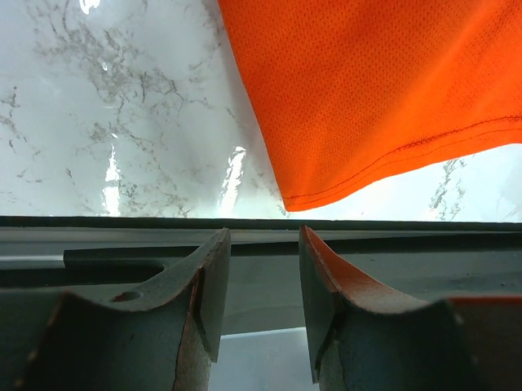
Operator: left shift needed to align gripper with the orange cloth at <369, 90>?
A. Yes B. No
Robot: B. No
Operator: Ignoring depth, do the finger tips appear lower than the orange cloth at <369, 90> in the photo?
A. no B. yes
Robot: B. yes
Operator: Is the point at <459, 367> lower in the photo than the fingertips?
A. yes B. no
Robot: A. yes
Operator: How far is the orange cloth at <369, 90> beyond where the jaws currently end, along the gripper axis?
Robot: 2.3 cm
